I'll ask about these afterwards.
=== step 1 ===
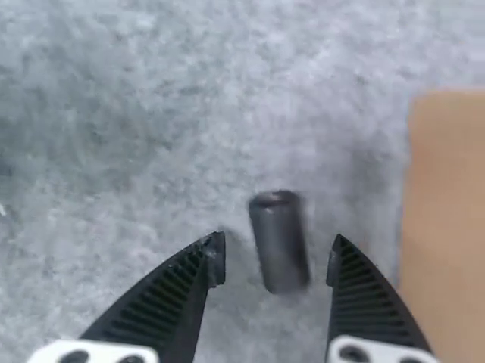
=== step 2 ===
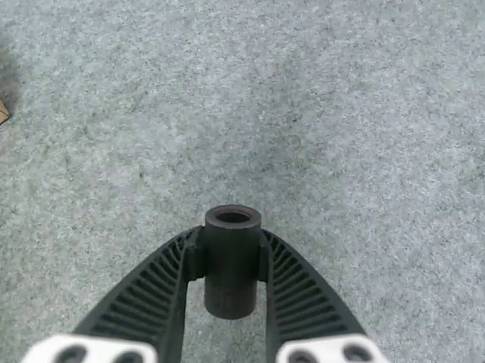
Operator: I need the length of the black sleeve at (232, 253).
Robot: 4.5 cm.
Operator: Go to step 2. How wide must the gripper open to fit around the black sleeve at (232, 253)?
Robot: 2.0 cm.
